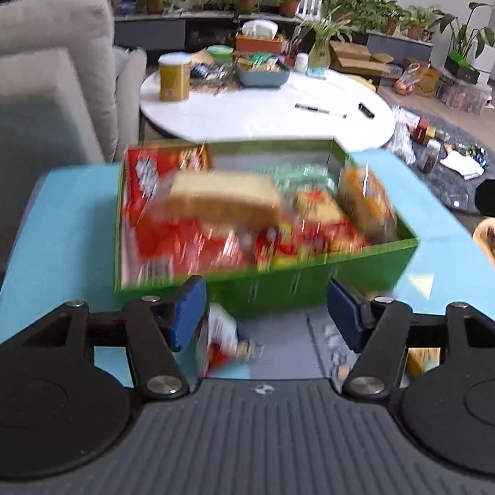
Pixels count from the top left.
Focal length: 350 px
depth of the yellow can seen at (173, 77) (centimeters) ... 83
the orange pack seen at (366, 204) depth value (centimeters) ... 34
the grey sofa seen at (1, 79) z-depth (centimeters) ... 32
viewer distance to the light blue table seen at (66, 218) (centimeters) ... 37
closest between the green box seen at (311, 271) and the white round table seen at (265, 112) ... green box
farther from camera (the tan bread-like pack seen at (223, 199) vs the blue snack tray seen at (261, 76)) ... blue snack tray
